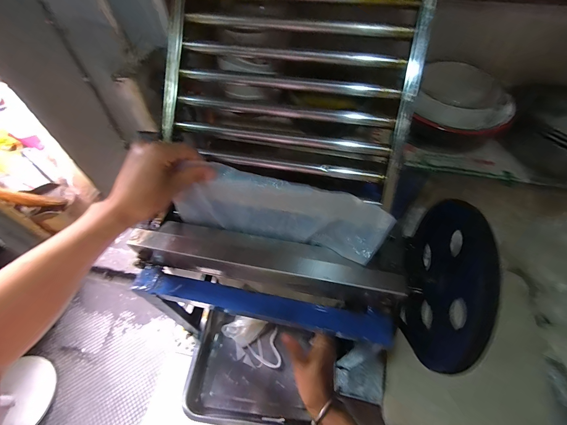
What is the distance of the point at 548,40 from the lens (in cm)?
51.1

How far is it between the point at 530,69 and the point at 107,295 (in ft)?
6.190

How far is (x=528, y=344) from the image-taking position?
2.055 ft

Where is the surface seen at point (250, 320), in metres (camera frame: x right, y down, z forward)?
(-0.074, 0.245, 0.626)

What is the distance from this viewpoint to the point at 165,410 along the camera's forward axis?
1137 millimetres

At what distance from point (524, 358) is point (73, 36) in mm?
986

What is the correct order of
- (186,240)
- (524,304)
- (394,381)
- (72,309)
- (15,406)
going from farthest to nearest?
(72,309) > (15,406) > (524,304) > (394,381) > (186,240)

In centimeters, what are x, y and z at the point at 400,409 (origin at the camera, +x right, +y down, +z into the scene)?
(22.6, 38.1, 53.5)

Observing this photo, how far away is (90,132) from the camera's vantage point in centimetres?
47.1

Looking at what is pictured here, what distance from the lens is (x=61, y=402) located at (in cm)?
123.7

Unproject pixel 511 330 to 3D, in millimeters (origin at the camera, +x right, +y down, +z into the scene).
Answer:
(551, 285, 669)

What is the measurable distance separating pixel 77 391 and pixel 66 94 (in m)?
1.455

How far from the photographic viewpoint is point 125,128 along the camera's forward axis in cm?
40.0

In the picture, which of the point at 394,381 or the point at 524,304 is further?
the point at 524,304

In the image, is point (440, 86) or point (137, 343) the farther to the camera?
point (137, 343)

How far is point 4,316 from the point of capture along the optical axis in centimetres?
25.9

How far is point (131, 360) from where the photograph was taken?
132.5cm

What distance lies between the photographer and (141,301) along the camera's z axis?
1.501 meters

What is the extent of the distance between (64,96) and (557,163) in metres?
0.835

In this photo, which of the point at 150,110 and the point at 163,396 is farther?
the point at 163,396

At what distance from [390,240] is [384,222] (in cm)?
5.4

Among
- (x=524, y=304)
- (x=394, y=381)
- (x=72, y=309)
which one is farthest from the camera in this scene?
(x=72, y=309)

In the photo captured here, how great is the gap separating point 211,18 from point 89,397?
1.610 m
